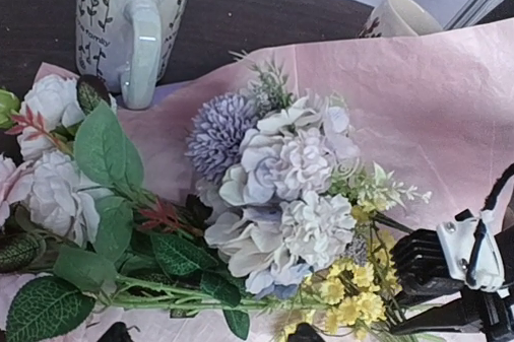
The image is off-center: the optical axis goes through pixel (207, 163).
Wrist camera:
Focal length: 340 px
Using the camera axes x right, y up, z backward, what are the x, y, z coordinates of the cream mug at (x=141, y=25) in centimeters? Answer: (-4.1, 8.6, -20.0)
